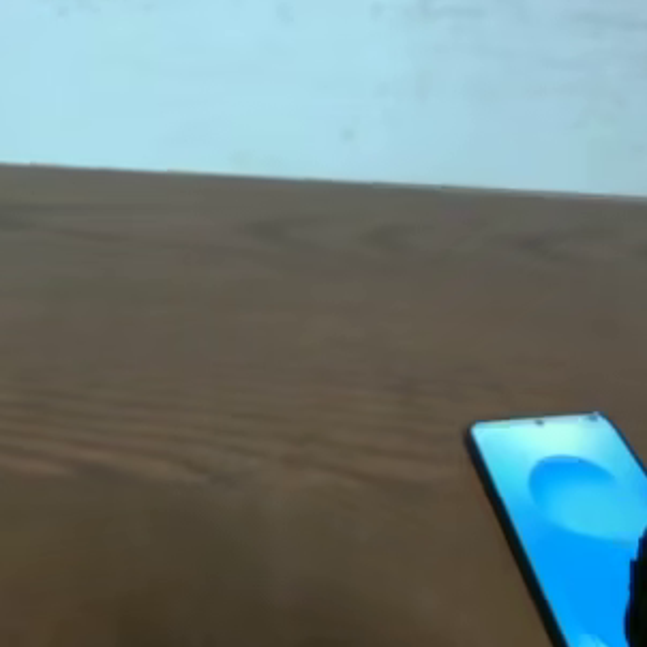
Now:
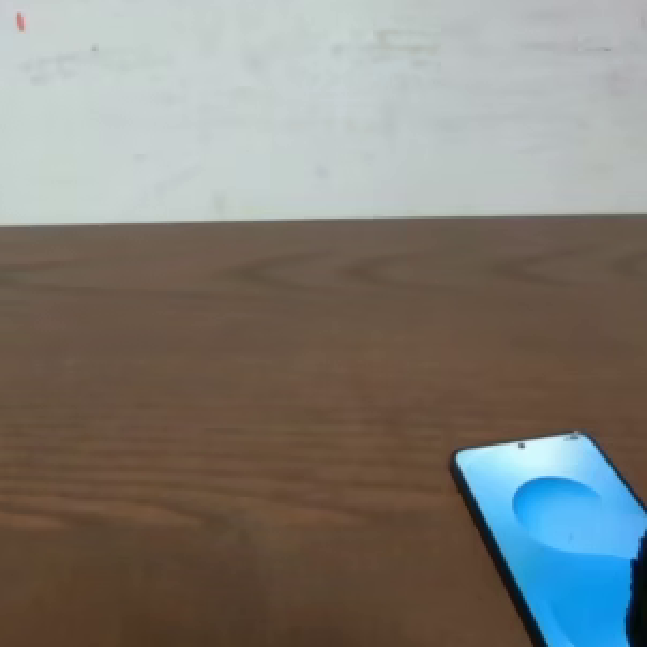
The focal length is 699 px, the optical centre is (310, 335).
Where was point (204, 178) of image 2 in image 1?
[223, 132]
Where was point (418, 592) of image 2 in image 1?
[428, 563]
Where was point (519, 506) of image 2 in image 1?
[534, 484]
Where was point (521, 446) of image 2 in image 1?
[538, 423]
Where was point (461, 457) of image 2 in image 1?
[477, 430]
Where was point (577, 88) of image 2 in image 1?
[613, 67]
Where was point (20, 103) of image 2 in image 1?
[39, 39]
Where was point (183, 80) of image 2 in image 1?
[209, 27]
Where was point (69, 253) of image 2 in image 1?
[80, 198]
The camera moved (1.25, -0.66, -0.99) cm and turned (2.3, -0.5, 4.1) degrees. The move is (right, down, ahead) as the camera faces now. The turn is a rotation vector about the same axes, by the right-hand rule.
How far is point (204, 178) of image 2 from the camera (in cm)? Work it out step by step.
In image 1: (223, 132)
Lens distortion: small
Corrected for the turn = (223, 132) rotated by (-2.3, 0.5, -4.1) degrees = (217, 169)
Shift in x = 217 - 204 = 13 px
Pixels from centre = 217 - 310 = -93 px
Depth = (focal length × move right - pixels from centre × move ahead) / shift = (699 × 1.25 - (-93) × (-0.99)) / 13 = (873.75 - 92.07) / 13 = 781.68 / 13 = 60.1 cm
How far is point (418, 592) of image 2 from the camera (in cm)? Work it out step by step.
In image 1: (428, 563)
Lens distortion: small
Corrected for the turn = (428, 563) rotated by (-2.3, 0.5, -4.1) degrees = (453, 585)
Shift in x = 453 - 418 = 35 px
Pixels from centre = 453 - 310 = 143 px
Depth = (focal length × move right - pixels from centre × move ahead) / shift = (699 × 1.25 - 143 × (-0.99)) / 35 = (873.75 - (-141.57)) / 35 = 1015.32 / 35 = 29.0 cm
